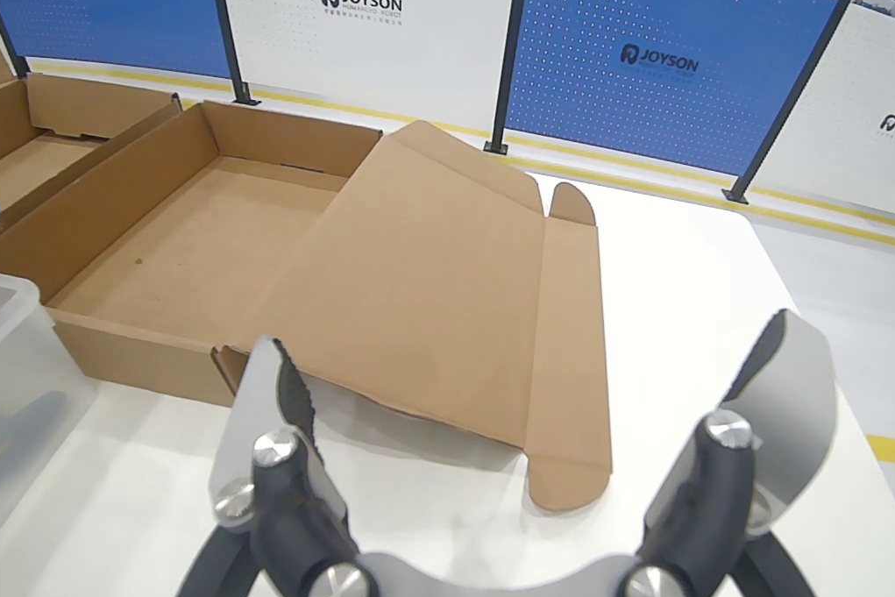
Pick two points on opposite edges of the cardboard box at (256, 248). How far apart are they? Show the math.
Real size ≈ 48.3 cm
Edge pixels: (61, 192), (604, 350)
Apparent size = √((604 - 61)² + (350 - 192)²) = 566 px
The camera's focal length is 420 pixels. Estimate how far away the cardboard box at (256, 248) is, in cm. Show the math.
Depth = focal length · real size / apparent size = 420 · 48.3 / 566 = 35.8 cm
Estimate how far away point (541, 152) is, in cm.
247.4
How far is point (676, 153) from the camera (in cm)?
241.4
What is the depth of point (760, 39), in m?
1.938
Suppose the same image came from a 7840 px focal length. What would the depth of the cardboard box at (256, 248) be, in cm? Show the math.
Depth = focal length · real size / apparent size = 7840 · 48.3 / 566 = 669.0 cm
